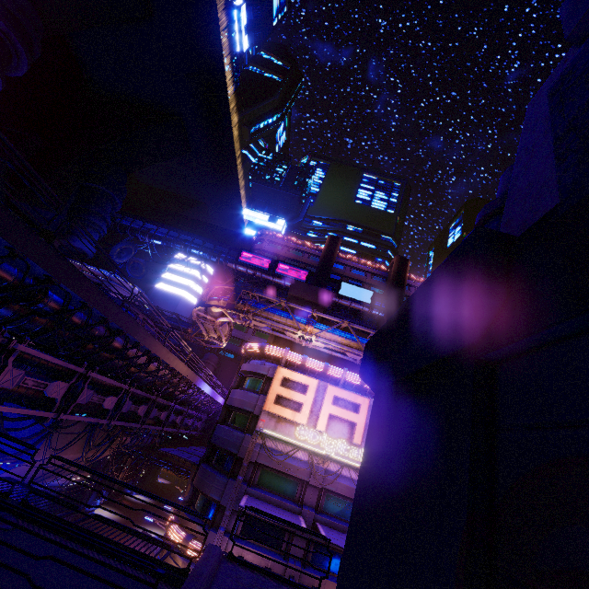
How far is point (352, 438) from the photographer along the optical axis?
21109 millimetres

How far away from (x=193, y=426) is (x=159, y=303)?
2692 centimetres

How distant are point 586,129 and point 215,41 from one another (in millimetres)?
72659

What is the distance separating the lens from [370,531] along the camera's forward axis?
363 cm

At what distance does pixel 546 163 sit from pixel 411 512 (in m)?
7.35

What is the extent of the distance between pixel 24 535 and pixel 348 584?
792cm

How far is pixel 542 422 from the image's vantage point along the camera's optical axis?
194 cm

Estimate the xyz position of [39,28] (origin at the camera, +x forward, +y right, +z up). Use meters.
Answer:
(37.47, -32.49, 33.90)

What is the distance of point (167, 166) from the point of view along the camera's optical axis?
76.4 meters

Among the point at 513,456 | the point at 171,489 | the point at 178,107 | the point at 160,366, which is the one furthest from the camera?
the point at 171,489

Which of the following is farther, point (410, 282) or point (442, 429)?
point (410, 282)

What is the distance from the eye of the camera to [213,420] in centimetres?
4612

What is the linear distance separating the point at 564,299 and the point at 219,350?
58.3 meters

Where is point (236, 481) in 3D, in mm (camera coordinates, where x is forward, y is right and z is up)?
(20500, -4068, -13037)

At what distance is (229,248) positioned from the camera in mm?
60062

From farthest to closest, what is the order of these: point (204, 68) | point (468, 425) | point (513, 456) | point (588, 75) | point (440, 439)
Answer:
point (204, 68), point (588, 75), point (440, 439), point (468, 425), point (513, 456)

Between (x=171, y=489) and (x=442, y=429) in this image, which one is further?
(x=171, y=489)

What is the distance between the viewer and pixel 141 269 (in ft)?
169

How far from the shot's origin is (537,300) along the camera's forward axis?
2.13 meters

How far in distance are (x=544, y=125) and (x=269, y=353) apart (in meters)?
21.4

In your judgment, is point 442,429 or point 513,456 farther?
point 442,429

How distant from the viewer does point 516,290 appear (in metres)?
2.39

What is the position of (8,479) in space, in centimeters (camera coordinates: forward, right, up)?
(991, -961, -621)
